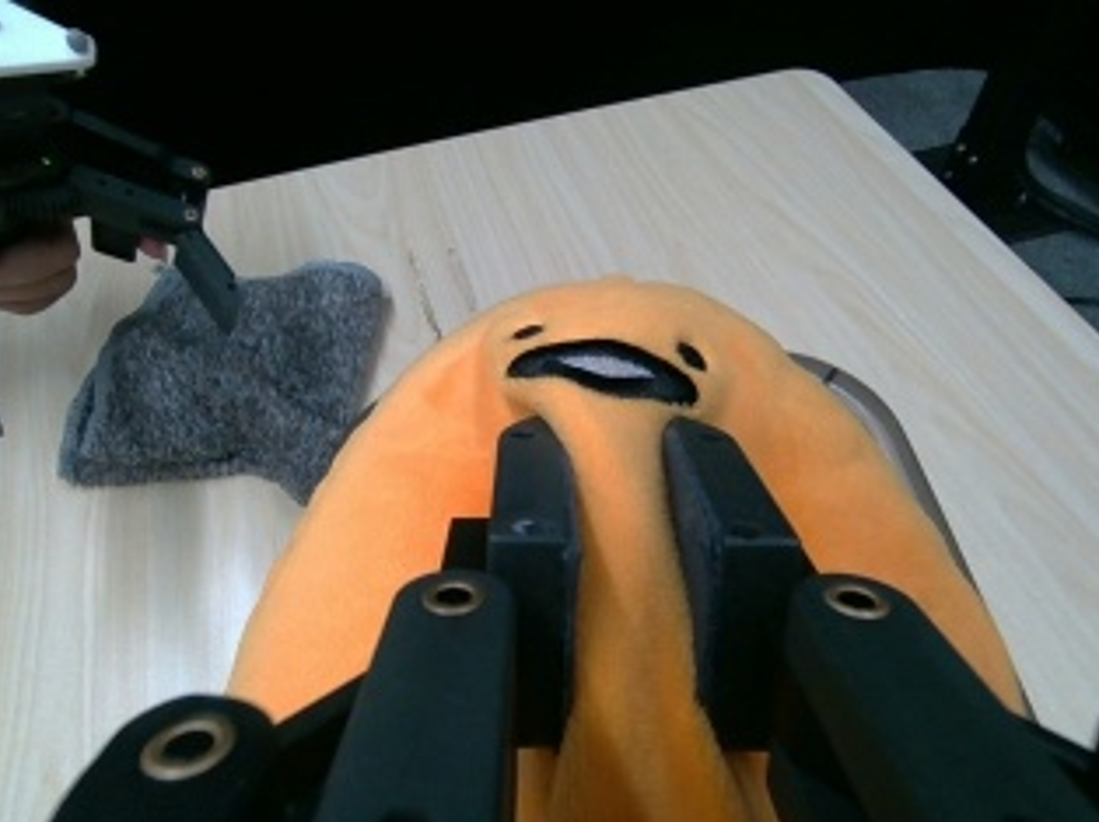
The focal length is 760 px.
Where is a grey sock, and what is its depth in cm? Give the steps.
Position in the image: (229, 376)
Edge pixels: (95, 364), (367, 386)
Size in pixels = sqrt((367 - 95)**2 + (386 - 364)**2) = 273 px
Physical size ~ 13.1 cm
Distance from the camera = focal length * physical size / size in pixels = 760 * 13.1 / 273 = 36.5 cm
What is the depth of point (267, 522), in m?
0.355
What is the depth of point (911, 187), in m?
0.488
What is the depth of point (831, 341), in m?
0.410
